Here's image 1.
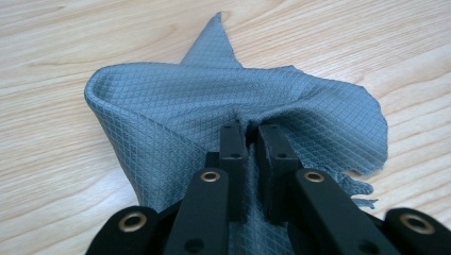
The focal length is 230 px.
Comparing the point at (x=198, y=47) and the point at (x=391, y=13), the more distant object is the point at (x=391, y=13).
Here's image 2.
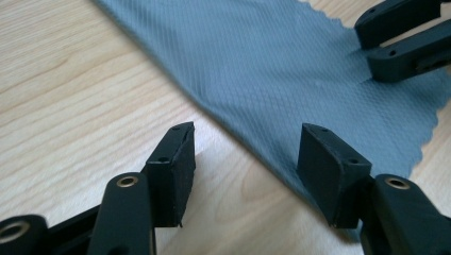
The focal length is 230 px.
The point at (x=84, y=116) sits 121 mm from the camera.
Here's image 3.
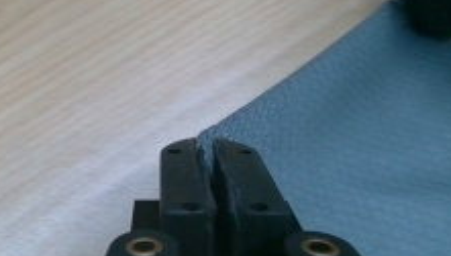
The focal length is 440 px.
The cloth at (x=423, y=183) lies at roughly 111 mm from the camera.
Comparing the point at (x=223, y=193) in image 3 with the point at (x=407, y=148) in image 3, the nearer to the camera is the point at (x=223, y=193) in image 3.
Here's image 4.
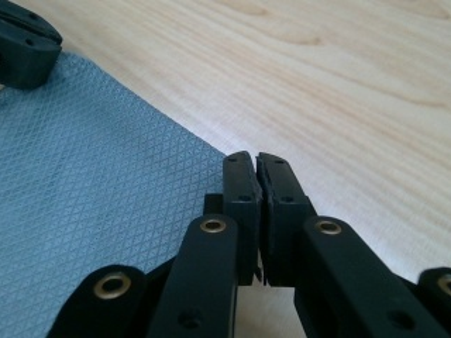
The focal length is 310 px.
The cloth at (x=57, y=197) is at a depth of 112 mm.
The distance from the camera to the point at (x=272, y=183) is 79 mm.
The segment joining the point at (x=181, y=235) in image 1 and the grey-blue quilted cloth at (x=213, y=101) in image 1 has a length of 76 mm.
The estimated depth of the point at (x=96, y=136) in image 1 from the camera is 124 mm.
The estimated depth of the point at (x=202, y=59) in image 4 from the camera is 147 mm.
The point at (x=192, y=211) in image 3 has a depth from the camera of 75 mm.
